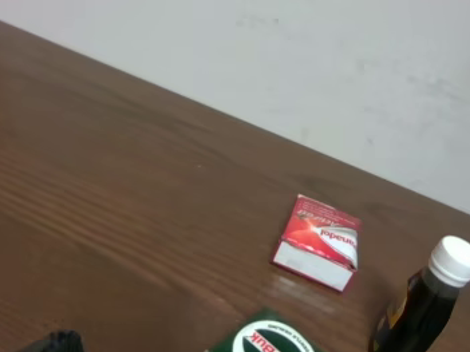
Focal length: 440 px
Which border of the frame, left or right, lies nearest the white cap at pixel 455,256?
right
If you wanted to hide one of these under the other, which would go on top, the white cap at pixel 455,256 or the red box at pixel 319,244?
the red box
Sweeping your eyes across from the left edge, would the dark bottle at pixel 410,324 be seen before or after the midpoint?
after
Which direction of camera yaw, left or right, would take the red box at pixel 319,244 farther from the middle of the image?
left
